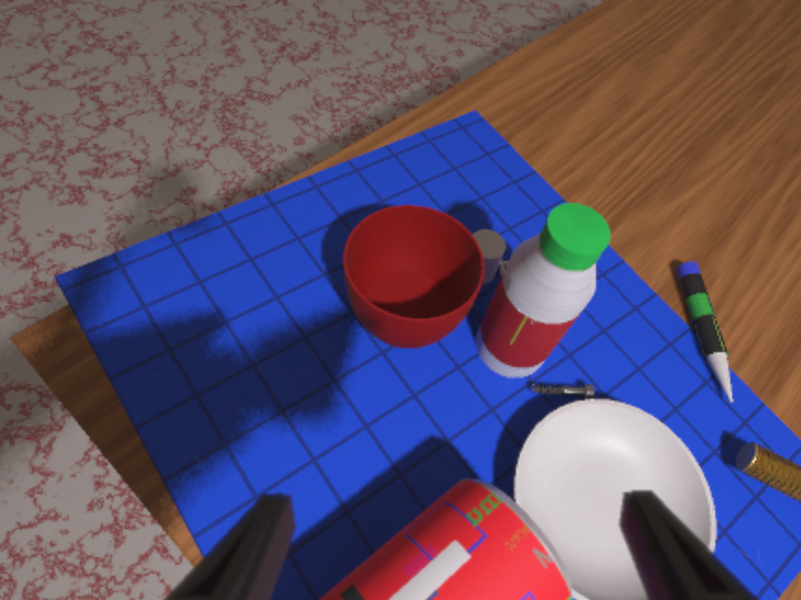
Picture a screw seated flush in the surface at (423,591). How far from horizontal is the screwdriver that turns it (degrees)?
approximately 70 deg
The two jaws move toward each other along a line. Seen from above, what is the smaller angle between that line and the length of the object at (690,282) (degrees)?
approximately 86 deg
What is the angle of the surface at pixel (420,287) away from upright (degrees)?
approximately 90 deg
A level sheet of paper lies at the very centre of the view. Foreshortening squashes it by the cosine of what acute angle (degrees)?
approximately 32 deg
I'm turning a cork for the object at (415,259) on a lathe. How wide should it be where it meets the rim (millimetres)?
approximately 75 mm
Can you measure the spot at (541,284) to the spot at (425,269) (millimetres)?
approximately 112 mm
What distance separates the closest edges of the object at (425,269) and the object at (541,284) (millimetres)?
approximately 9 mm
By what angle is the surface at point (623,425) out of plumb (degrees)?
approximately 42 deg
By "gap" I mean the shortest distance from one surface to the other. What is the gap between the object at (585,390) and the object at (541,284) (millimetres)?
approximately 8 mm
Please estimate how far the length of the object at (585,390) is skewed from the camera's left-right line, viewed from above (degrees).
approximately 4 deg
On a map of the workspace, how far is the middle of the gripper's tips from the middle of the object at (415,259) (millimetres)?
approximately 156 mm
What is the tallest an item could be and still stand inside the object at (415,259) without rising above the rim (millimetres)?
approximately 51 mm
